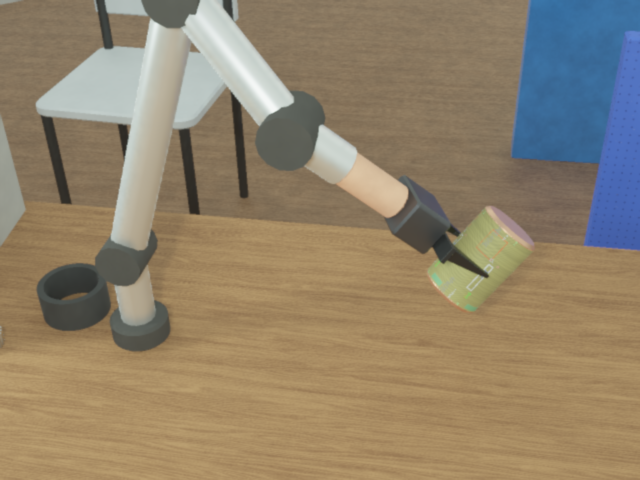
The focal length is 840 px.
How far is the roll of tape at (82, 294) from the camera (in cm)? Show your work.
True size ≈ 9.2 cm
Edge pixels: (40, 305), (107, 288)
Size in pixels = sqrt((107 - 40)^2 + (305 - 288)^2) = 69 px
Distance = focal length * true size / size in pixels = 840 * 9.2 / 69 = 112.0 cm
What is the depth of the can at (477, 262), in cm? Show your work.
True size ≈ 11.8 cm
Edge pixels: (444, 298), (514, 223)
Size in pixels = sqrt((514 - 444)^2 + (298 - 223)^2) = 103 px
Distance = focal length * true size / size in pixels = 840 * 11.8 / 103 = 96.2 cm
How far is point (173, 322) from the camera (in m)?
1.172
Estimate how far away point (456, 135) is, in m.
2.927
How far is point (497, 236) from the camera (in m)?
0.933
